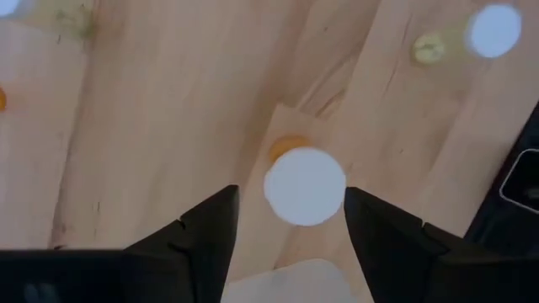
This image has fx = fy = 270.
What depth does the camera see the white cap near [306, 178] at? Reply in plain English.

From the lens, the white cap near [306, 178] is about 153 mm away.

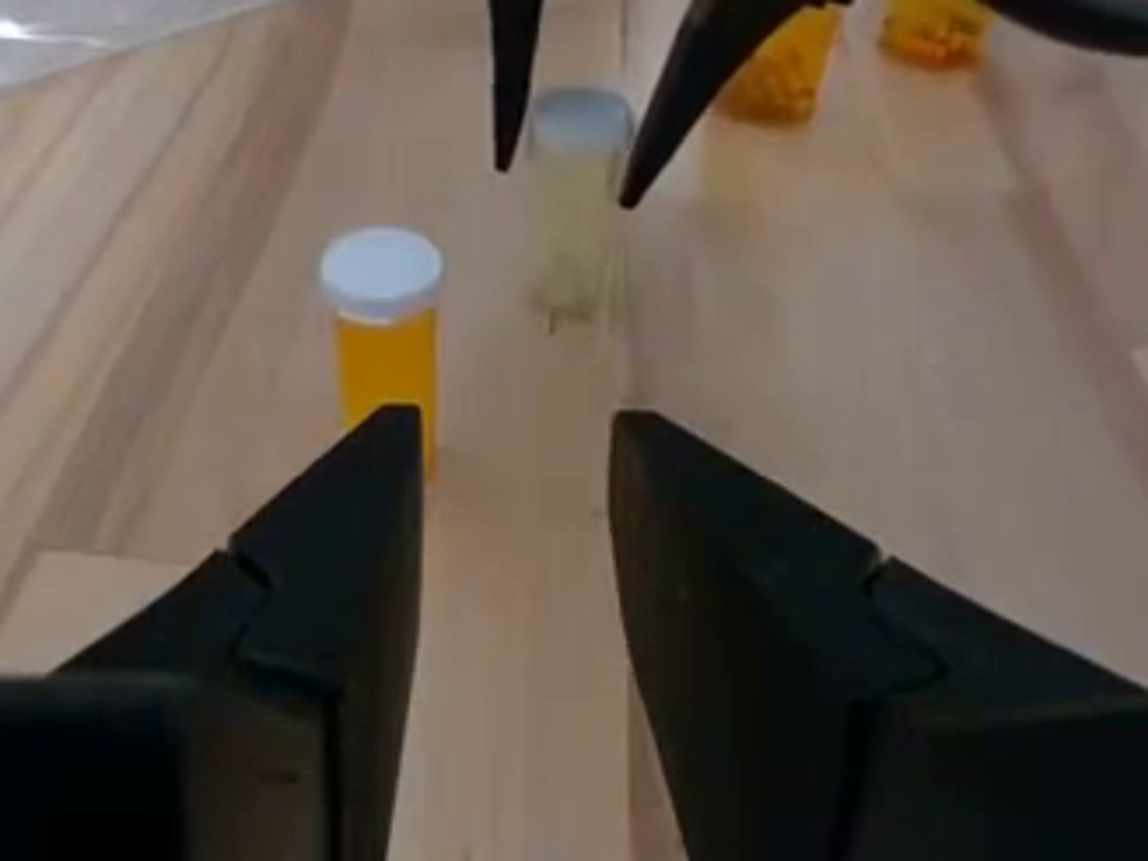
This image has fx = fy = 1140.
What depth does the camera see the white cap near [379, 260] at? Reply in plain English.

From the lens, the white cap near [379, 260] is about 253 mm away.

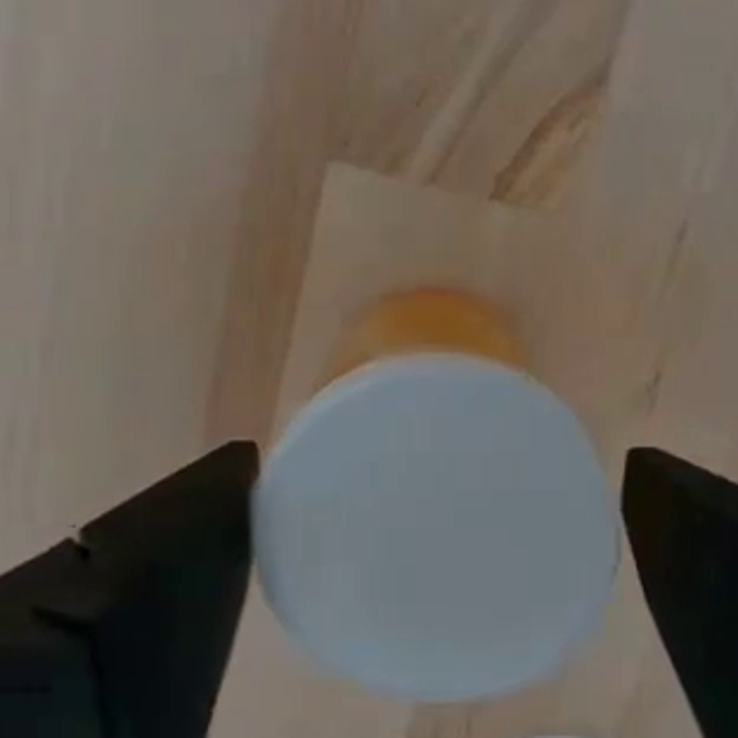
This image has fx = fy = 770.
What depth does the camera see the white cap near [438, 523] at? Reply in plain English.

From the lens, the white cap near [438, 523] is about 91 mm away.

